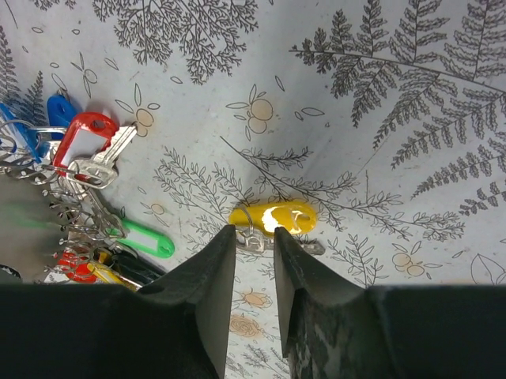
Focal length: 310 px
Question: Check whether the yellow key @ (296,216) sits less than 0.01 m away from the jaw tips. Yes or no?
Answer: no

